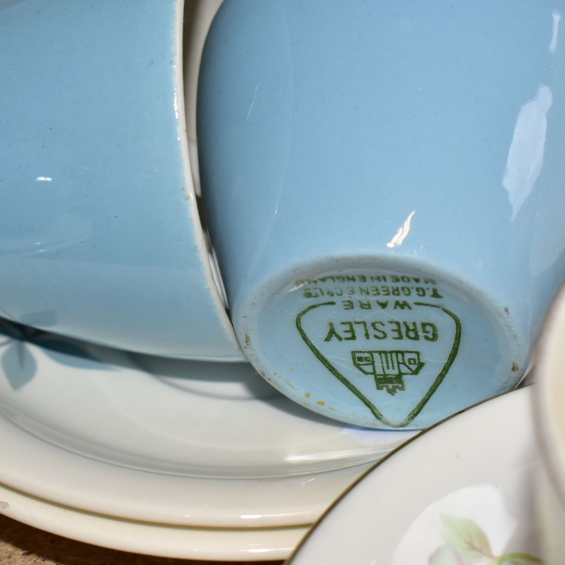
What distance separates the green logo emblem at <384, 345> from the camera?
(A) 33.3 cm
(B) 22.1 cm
B

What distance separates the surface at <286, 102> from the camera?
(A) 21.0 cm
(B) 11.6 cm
A

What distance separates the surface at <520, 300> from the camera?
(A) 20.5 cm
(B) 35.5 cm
A

